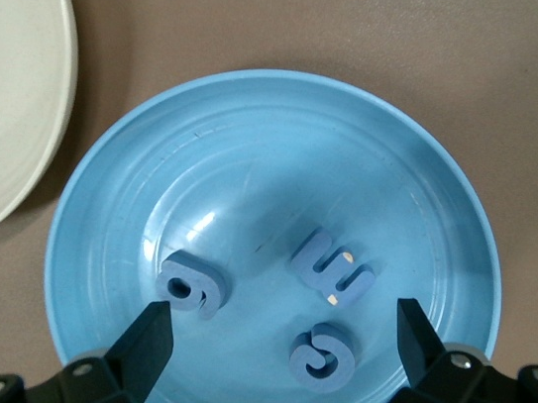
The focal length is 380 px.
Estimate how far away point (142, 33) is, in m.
0.178
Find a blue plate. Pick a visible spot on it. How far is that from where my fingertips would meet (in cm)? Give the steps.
Where the fingertips would meet: at (283, 306), depth ≈ 16.4 cm
Blue plate: at (233, 164), depth ≈ 18.0 cm
Ahead = object depth - fingertip depth = 18.0 - 16.4 = 1.6 cm
Right of the fingertips ≈ -2.5 cm
Down from the fingertips ≈ -6.1 cm
Total distance = √(ahead² + right² + down²) = √(1.6² + (-2.5)² + (-6.1)²) = 6.8 cm
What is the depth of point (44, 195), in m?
0.192
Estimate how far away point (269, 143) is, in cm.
17.7
